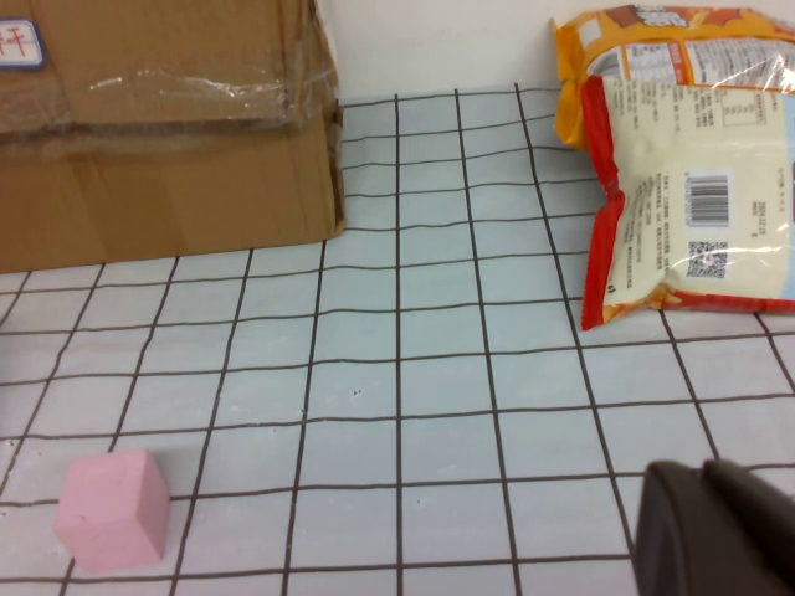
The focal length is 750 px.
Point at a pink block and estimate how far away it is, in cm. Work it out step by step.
Position in the image: (112, 520)
Endpoints: (105, 455), (118, 567)
Span in pixels = sqrt((118 - 105)^2 + (567 - 455)^2) = 113 px
Actual span ≈ 5.0 cm
Depth = focal length * actual span / span in pixels = 750 * 5.0 / 113 = 33.2 cm
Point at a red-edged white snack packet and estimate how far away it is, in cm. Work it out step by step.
Position in the image: (693, 162)
Endpoints: (688, 87), (689, 308)
Span in pixels = sqrt((689 - 688)^2 + (308 - 87)^2) = 221 px
Actual span ≈ 12.4 cm
Depth = focal length * actual span / span in pixels = 750 * 12.4 / 221 = 42.1 cm
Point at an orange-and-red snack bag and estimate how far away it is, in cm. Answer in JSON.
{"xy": [661, 44], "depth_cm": 49.4}
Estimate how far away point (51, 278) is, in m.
0.488
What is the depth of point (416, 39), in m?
0.590
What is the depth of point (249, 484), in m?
0.363
